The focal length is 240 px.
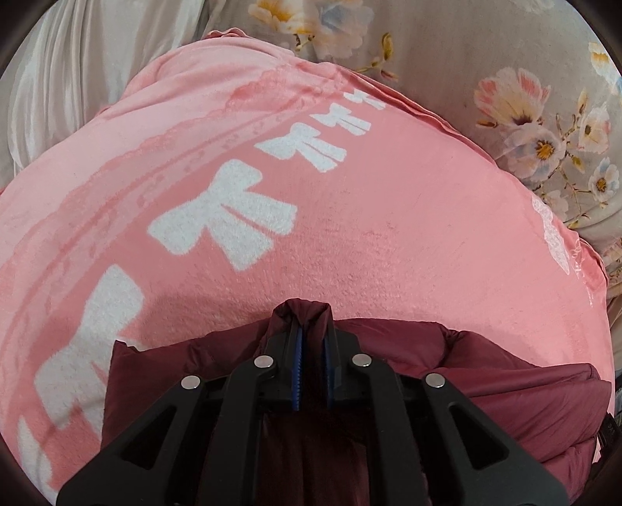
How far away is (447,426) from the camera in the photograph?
43 mm

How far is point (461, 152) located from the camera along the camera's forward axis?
407mm

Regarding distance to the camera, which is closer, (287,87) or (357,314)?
(357,314)

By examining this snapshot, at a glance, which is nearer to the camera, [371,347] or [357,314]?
[371,347]

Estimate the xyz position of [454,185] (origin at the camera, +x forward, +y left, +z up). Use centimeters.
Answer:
(31.8, -22.6, 10.5)

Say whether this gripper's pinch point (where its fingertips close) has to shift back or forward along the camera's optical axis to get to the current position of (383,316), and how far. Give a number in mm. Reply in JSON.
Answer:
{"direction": "forward", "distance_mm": 23}

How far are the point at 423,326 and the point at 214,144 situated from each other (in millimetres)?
264

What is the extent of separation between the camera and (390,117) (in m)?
0.412

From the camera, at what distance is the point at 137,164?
0.186 meters

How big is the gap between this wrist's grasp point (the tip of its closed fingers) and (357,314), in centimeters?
3.6

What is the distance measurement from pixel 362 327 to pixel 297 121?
0.985ft

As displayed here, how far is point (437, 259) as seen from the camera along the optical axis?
0.682ft

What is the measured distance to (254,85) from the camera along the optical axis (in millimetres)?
311

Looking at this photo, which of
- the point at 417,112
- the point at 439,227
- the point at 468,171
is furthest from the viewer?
the point at 417,112

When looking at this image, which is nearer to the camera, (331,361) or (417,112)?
(331,361)

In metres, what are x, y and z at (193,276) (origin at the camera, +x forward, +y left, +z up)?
(0.135, 0.073, -0.014)

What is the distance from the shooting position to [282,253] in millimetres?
164

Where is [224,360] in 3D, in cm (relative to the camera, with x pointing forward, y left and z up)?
(10.4, 4.3, -5.3)

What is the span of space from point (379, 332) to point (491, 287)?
6.97 inches

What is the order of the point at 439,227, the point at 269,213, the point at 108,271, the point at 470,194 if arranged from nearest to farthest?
the point at 108,271, the point at 269,213, the point at 439,227, the point at 470,194

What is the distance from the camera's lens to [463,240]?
24.1cm

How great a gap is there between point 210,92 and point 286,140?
0.580ft

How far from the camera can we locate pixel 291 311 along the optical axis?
0.109 m

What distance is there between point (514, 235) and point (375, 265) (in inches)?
12.29

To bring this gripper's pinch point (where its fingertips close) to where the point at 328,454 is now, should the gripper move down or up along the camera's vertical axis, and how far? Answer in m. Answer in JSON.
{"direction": "down", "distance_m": 0.060}

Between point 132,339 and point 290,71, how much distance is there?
0.463 meters

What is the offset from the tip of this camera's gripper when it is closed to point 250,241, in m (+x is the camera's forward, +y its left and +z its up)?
(0.032, 0.042, 0.042)
